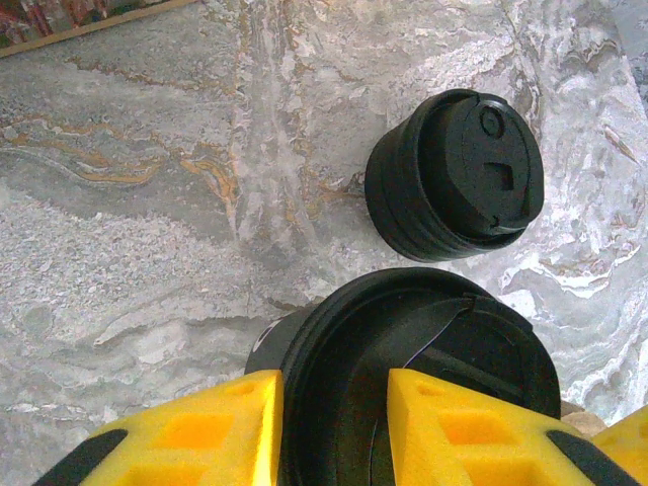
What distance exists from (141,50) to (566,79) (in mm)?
318

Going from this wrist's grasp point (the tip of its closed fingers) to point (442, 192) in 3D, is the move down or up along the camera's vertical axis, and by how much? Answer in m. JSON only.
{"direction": "up", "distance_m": 0.059}

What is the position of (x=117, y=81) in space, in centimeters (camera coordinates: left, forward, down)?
(10.0, 18.7, -7.7)

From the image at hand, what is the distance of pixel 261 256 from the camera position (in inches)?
8.21

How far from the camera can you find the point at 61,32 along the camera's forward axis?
172mm

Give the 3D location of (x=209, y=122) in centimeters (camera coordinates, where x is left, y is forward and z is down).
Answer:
(6.1, 20.3, -6.2)

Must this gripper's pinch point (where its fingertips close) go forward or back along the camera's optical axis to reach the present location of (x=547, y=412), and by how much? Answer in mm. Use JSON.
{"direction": "forward", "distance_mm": 19}

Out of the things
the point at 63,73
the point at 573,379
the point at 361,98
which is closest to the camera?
the point at 63,73

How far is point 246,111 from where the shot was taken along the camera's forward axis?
0.212 metres

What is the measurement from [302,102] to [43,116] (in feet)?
0.410

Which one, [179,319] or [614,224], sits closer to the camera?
[179,319]

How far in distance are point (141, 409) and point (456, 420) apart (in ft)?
0.526

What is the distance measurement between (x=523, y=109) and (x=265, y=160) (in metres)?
0.209

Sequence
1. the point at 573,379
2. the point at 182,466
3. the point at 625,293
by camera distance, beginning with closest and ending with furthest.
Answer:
the point at 182,466
the point at 573,379
the point at 625,293

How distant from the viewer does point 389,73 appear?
0.251 metres

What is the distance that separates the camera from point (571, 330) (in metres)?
0.301

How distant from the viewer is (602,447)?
0.123 meters

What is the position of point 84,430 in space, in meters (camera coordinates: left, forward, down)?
(0.106, 0.170, 0.081)

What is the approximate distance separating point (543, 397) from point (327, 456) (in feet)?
0.218

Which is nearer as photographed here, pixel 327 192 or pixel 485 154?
pixel 485 154

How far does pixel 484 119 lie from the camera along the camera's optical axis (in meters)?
0.203

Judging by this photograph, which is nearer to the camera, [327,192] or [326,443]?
[326,443]

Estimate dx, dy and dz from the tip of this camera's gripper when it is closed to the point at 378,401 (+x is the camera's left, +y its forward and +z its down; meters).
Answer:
(-0.010, -0.001, 0.001)

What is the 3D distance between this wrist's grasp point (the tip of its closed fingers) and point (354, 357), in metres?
0.009

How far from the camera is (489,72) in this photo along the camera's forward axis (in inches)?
11.32

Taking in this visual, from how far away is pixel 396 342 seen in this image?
0.314 feet

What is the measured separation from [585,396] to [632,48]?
0.373 metres
